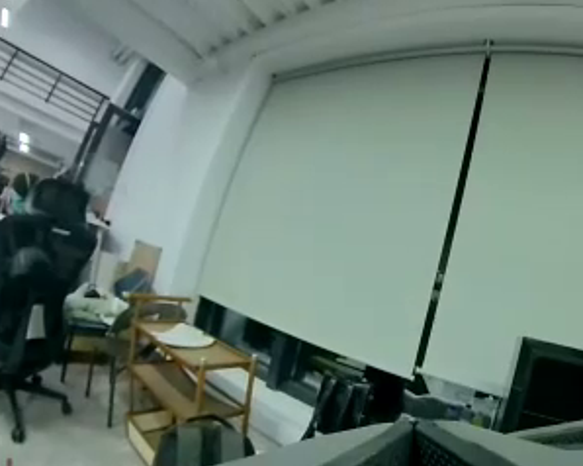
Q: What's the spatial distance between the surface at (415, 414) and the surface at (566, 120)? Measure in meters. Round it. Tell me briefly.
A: The straight-line distance between the surface at (415, 414) and the surface at (566, 120) is 1.79 meters.
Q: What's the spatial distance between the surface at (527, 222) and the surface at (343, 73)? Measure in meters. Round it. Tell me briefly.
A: The straight-line distance between the surface at (527, 222) and the surface at (343, 73) is 1.59 meters.
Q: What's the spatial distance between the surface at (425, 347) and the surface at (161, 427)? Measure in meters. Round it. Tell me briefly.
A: The straight-line distance between the surface at (425, 347) and the surface at (161, 427) is 1.51 meters.
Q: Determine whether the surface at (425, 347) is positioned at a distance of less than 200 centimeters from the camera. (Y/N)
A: Y
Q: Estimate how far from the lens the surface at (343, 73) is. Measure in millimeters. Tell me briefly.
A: From the viewpoint of this photo, the surface at (343, 73) is 1965 millimeters away.
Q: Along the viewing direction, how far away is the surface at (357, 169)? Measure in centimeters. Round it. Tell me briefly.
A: The surface at (357, 169) appears at a camera distance of 160 centimeters.
